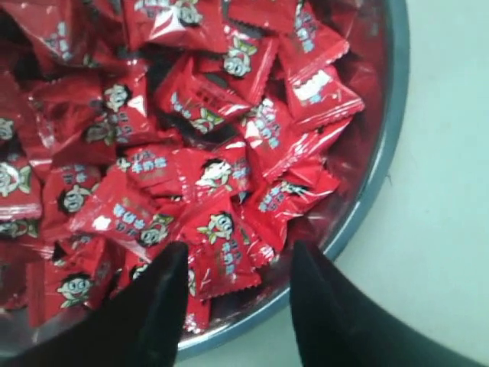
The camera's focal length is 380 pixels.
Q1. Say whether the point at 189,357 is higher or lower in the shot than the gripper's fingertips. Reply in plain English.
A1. The point at 189,357 is lower in the shot.

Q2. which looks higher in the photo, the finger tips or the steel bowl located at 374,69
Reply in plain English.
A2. The steel bowl located at 374,69 is higher in the photo.

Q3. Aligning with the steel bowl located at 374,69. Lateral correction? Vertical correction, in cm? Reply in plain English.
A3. You'd go 5.3 centimetres to the right and 5.6 centimetres up.

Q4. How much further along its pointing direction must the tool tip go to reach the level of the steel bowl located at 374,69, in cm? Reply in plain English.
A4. Approx. 5.1 centimetres.

